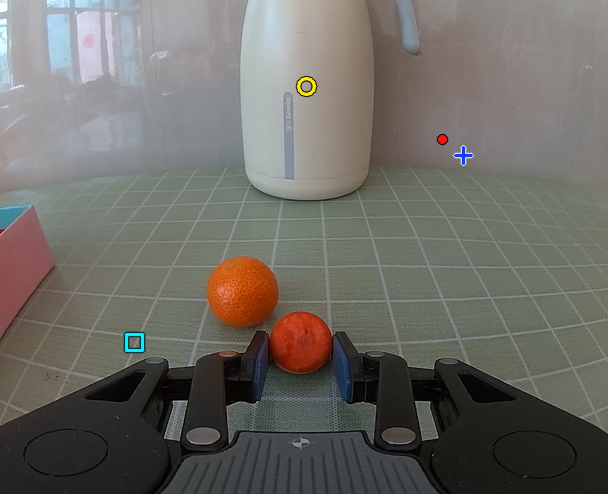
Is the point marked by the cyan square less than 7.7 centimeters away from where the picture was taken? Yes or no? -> No.
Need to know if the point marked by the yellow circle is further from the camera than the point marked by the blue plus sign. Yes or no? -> No.
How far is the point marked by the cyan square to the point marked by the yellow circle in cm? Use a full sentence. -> From the point marked by the cyan square to the point marked by the yellow circle it is 22.6 centimeters.
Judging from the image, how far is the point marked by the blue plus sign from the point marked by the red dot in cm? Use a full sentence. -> The point marked by the red dot lies at a distance from the point marked by the blue plus sign of about 4.0 centimeters.
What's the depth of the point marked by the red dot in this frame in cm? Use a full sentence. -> The z-distance from the camera to the point marked by the red dot is 38.9 centimeters.
